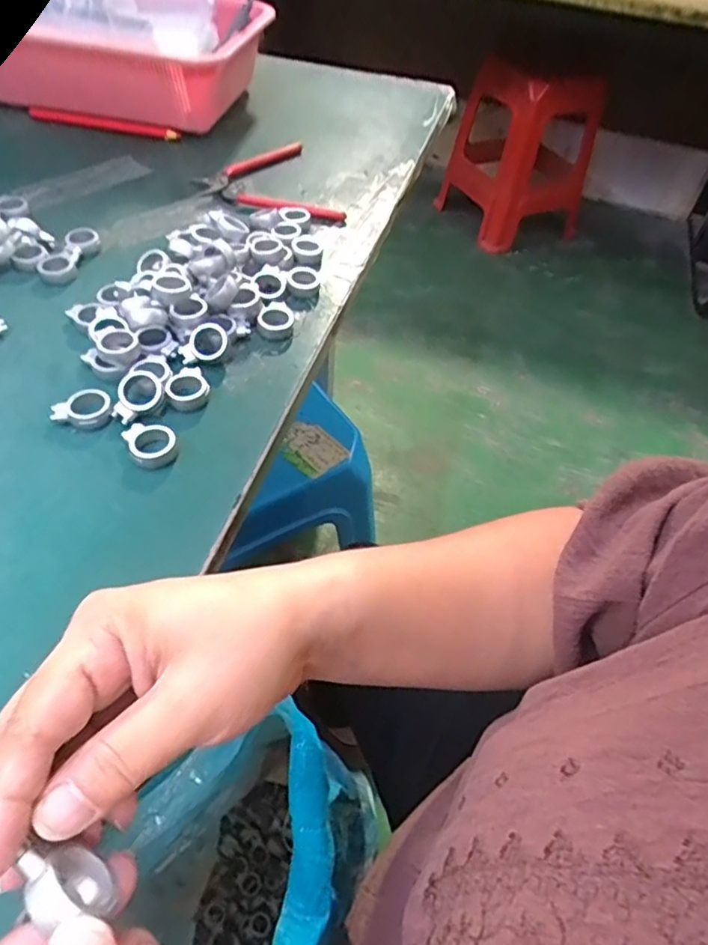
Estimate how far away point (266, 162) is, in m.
0.542
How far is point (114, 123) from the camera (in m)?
0.605
